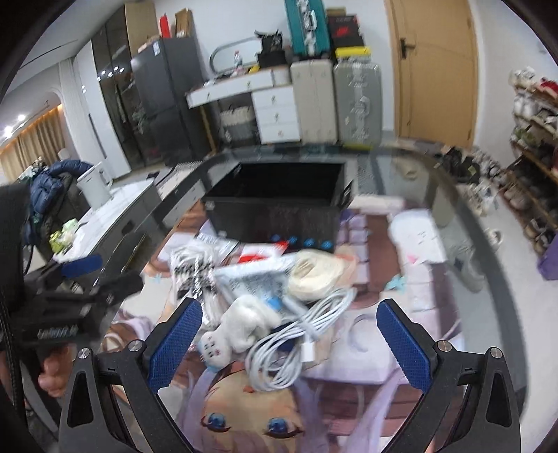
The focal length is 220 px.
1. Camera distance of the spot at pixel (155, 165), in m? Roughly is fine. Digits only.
2.13
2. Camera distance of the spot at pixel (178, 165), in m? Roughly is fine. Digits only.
1.98
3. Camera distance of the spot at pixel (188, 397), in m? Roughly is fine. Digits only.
0.15
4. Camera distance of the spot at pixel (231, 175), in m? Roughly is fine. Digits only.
0.32
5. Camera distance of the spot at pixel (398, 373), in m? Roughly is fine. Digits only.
0.15
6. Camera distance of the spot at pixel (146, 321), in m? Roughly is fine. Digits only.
0.22
